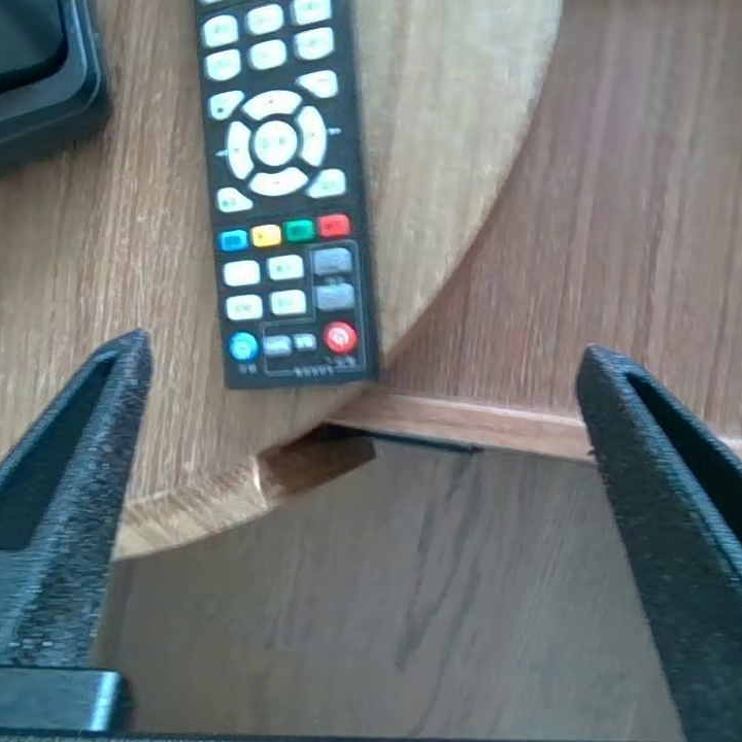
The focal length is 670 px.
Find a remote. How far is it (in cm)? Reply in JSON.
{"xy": [282, 120], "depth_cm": 19.8}
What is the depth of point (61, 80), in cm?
20.5
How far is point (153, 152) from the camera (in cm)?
23.0
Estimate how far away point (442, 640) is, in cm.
83.3
